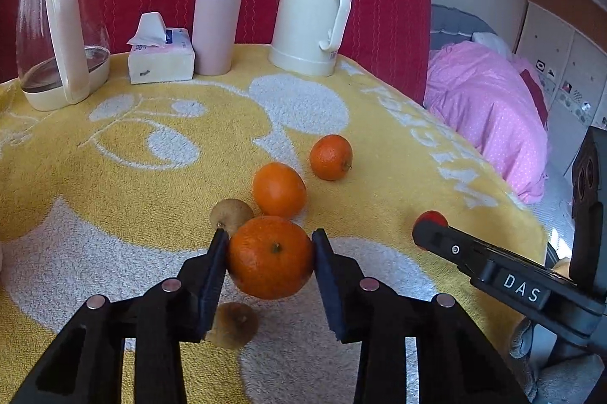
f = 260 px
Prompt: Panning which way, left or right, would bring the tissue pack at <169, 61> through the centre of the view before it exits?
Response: left

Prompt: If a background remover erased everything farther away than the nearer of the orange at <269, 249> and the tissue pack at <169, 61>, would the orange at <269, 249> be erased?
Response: no

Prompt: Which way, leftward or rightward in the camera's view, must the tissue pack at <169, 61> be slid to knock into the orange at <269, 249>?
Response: rightward

